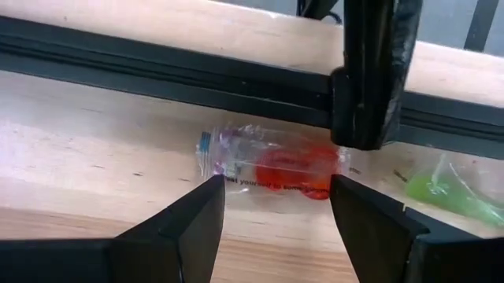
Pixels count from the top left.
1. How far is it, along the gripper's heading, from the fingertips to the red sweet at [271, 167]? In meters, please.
Around 0.01 meters to go.
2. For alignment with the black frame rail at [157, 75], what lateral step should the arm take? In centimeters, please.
Close to 5 centimeters left.
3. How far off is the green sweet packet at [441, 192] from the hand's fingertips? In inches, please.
Approximately 3 inches.
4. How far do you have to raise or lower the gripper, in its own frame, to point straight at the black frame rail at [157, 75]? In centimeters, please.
Shift 4 centimeters up.
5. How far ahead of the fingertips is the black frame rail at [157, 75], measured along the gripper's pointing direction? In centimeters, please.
1 centimeter.
